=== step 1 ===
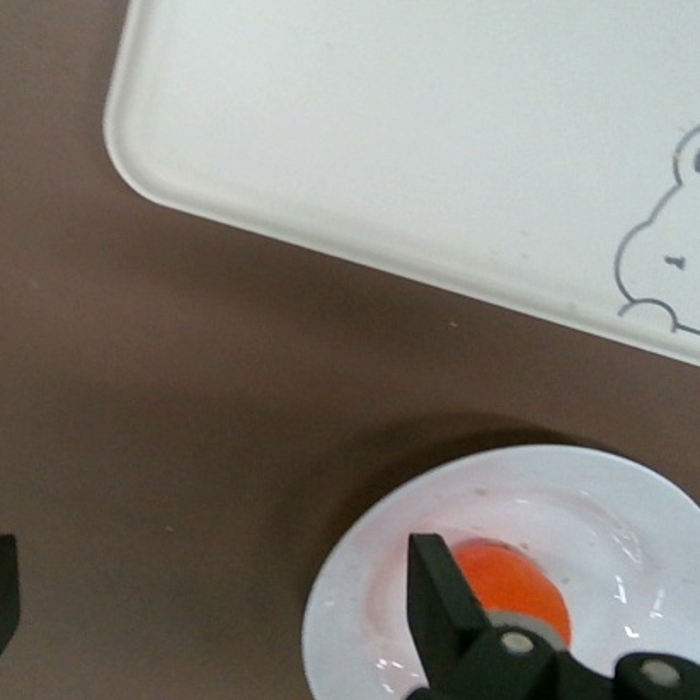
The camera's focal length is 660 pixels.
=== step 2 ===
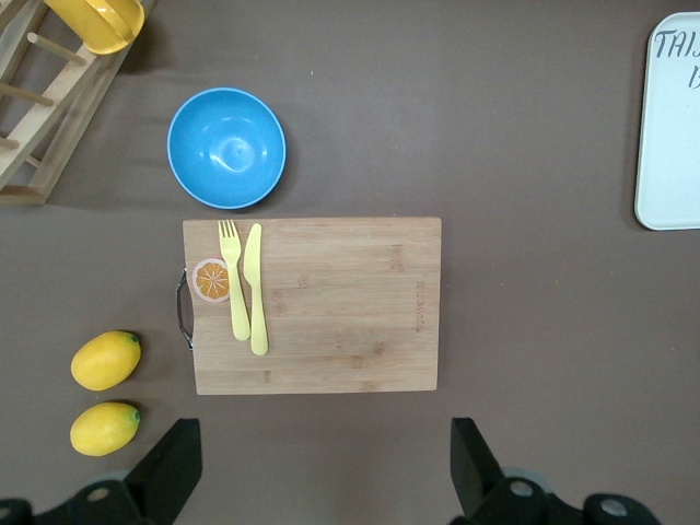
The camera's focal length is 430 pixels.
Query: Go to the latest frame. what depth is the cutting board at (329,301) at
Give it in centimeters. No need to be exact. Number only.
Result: 56
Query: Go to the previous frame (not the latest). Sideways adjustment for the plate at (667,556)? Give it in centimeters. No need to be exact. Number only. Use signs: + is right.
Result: 22
